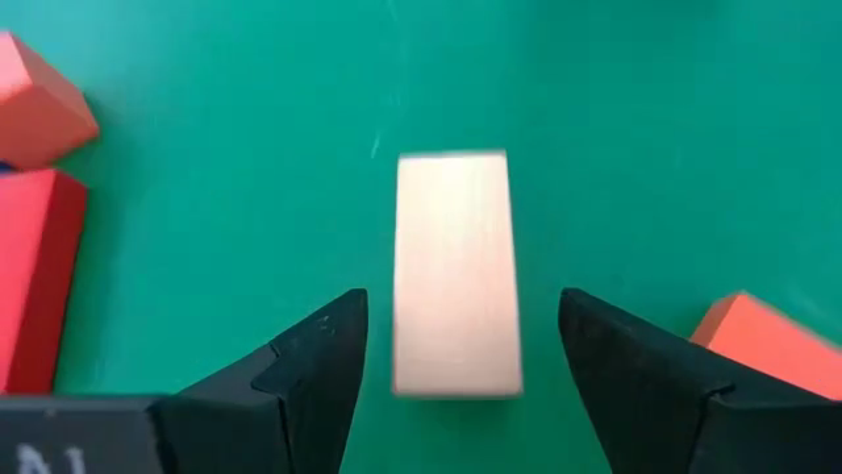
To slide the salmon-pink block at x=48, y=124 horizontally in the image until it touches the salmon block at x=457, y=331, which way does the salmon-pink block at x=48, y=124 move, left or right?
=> Right.
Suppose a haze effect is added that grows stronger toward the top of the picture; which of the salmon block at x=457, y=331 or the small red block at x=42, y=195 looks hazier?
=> The small red block.
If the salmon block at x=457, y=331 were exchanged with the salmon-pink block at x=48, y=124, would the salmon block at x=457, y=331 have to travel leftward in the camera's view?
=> Yes.
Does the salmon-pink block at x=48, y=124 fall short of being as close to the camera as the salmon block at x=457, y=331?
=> Yes.
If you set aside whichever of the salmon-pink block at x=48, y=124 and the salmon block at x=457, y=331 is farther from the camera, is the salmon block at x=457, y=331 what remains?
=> Yes.
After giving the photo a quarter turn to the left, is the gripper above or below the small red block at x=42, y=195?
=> Above.
